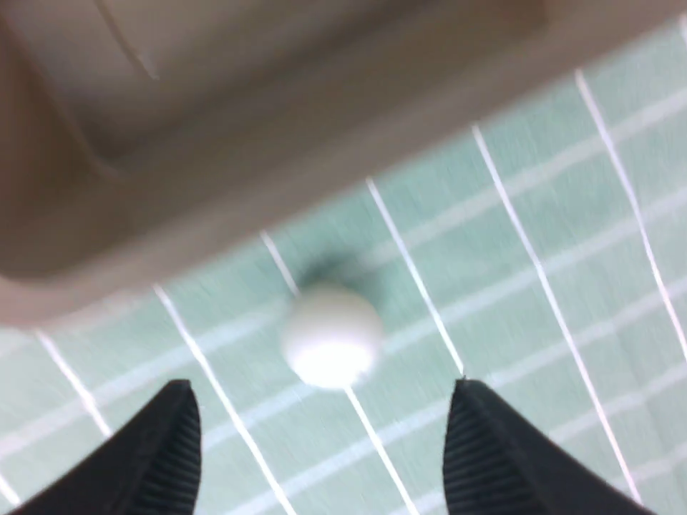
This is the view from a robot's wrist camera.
The distance of the surface at (144, 305) from the surface at (479, 46) is about 0.159 m.
The surface at (578, 59) is at a depth of 0.173 m.
The distance between the lens and the surface at (479, 46) is 0.190 m.
The surface at (457, 192) is at a depth of 0.271 m.
The surface at (381, 243) has a depth from the camera of 0.269 m.
